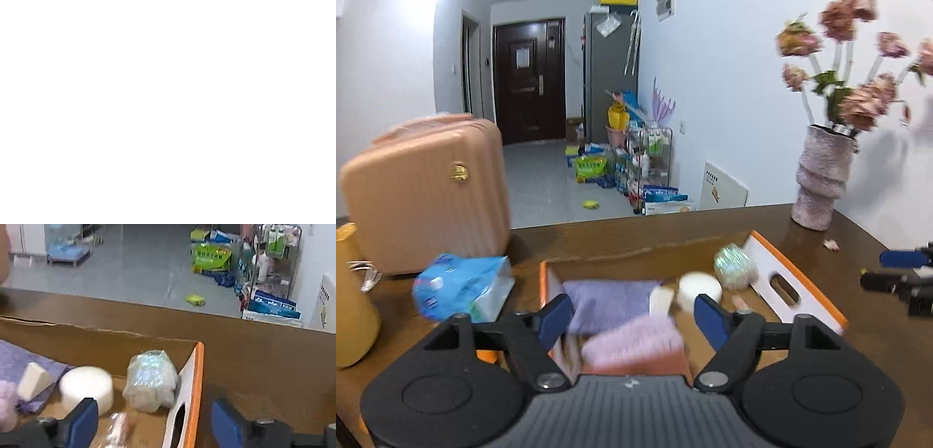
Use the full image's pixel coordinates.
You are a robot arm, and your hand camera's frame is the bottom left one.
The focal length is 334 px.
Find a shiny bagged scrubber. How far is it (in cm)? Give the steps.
Location: (152, 379)
Endpoints: (146, 413), (157, 349)
Span in the image = √((157 - 146)² + (413 - 349)²) = 65 px
Physical span ≈ 7.2 cm
Distance from the camera = focal length × physical span / span in the image = 334 × 7.2 / 65 = 37.0 cm
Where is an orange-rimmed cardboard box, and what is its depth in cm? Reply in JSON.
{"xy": [187, 406], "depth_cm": 30.7}
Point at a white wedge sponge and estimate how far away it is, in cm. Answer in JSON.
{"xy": [32, 379], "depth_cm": 35.5}
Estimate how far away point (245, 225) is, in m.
2.446
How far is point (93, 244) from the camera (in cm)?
327.8
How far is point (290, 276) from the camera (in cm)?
187.6
